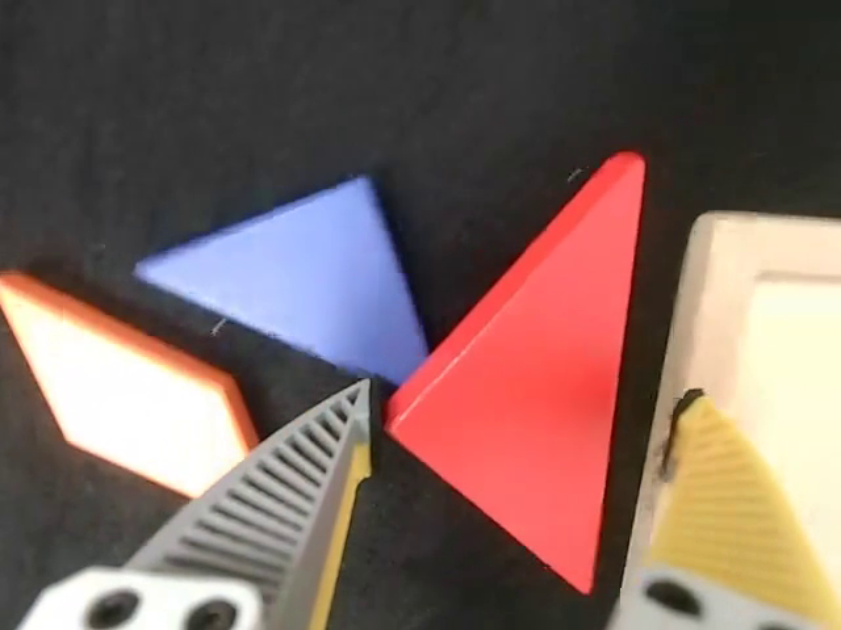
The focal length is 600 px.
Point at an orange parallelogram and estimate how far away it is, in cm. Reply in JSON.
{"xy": [118, 395], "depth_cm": 12.1}
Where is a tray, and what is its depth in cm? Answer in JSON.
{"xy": [686, 294], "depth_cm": 12.0}
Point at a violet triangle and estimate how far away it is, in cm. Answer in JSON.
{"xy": [302, 284], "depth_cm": 11.8}
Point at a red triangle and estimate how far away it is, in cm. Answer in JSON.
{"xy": [545, 330], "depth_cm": 11.6}
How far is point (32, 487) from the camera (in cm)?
13.6
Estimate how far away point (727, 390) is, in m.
0.12
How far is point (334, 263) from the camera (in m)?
0.12
